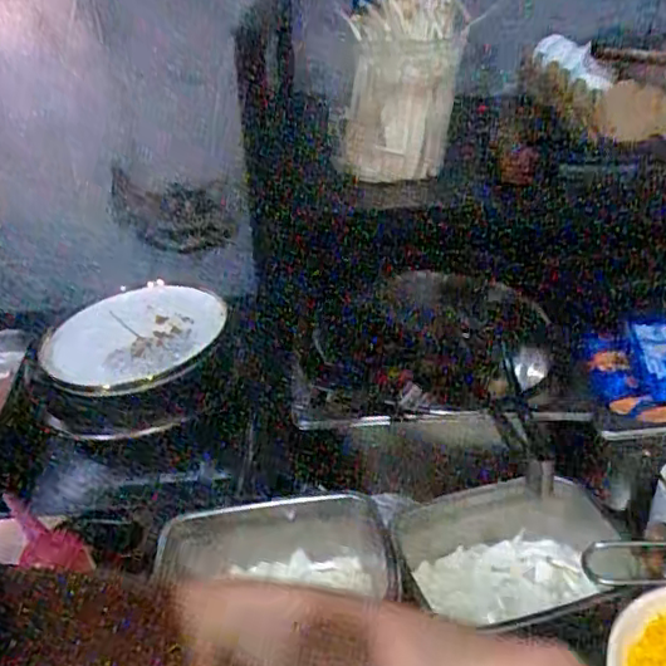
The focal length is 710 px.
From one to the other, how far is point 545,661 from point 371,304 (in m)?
0.652

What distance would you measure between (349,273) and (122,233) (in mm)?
347

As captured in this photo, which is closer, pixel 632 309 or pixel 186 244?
pixel 632 309

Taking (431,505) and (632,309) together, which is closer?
(431,505)

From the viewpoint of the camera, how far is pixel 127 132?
0.891 metres

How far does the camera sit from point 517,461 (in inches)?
24.95

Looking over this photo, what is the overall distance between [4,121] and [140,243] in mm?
243

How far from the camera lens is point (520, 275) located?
0.750m

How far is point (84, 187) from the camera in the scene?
37.44 inches

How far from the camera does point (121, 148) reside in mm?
906

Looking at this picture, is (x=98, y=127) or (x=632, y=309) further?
(x=98, y=127)

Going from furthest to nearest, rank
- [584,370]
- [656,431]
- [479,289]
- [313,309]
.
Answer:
[313,309], [479,289], [584,370], [656,431]

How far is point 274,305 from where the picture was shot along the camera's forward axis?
922 millimetres

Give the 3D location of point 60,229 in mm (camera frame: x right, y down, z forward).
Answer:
(-377, -144, 979)

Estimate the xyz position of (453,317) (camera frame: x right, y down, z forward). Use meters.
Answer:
(0.143, -0.019, 0.840)

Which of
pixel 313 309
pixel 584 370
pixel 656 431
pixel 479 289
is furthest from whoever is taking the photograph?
pixel 313 309

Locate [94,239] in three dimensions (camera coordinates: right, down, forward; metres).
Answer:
(-0.328, -0.129, 0.973)

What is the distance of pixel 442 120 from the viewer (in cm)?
49.9

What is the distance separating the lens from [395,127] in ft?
1.771

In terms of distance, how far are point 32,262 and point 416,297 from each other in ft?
1.788

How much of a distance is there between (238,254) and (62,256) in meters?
0.273

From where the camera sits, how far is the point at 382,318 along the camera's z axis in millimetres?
865

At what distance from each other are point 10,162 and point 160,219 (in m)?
0.232
